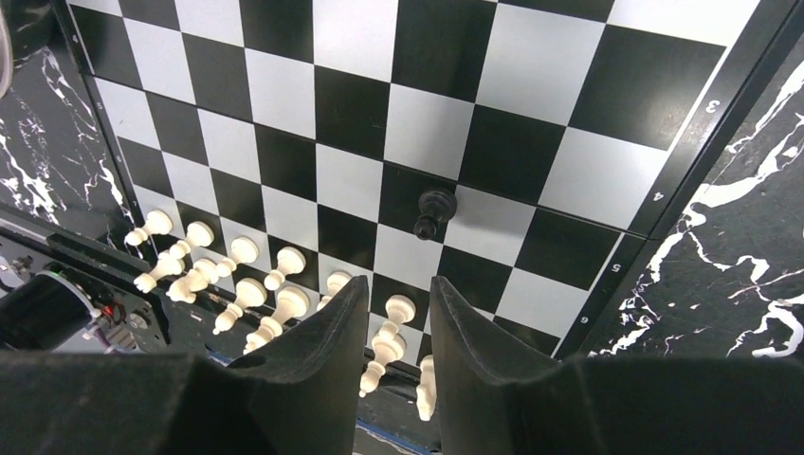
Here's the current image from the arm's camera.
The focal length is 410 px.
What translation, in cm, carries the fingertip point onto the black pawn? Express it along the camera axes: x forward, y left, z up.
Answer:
(1.8, -1.5, 3.3)
